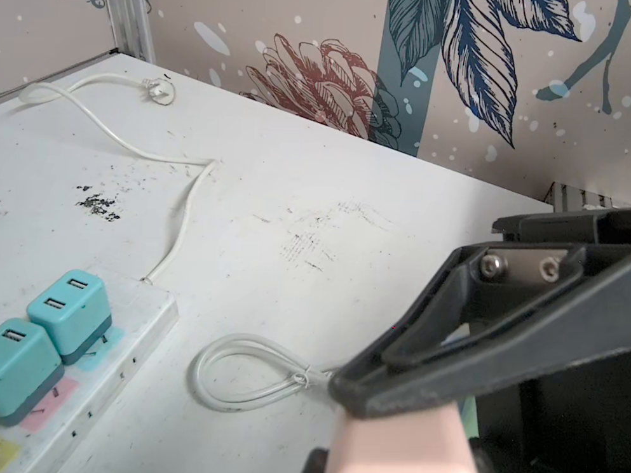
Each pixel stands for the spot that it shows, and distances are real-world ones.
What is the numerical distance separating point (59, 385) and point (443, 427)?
1.046ft

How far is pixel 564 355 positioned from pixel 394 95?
1.958 feet

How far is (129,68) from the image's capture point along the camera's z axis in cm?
71.1

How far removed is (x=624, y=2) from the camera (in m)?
0.43

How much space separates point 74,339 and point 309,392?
16.6cm

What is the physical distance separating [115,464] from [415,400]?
300mm

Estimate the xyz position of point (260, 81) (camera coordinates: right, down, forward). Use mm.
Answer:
(-82, -240, 733)

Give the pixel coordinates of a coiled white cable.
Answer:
(245, 376)

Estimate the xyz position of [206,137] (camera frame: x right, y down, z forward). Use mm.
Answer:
(-134, -123, 600)

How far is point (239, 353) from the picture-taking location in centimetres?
37.9

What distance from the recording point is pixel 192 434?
33.4cm

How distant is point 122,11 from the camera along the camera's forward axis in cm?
75.1

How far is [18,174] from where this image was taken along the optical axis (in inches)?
20.51

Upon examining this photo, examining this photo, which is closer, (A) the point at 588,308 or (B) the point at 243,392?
(A) the point at 588,308

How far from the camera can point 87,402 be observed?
0.32 m

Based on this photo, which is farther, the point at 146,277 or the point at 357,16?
the point at 357,16

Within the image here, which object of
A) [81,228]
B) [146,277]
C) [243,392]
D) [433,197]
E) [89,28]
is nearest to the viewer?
[243,392]

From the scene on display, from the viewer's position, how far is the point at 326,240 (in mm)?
480
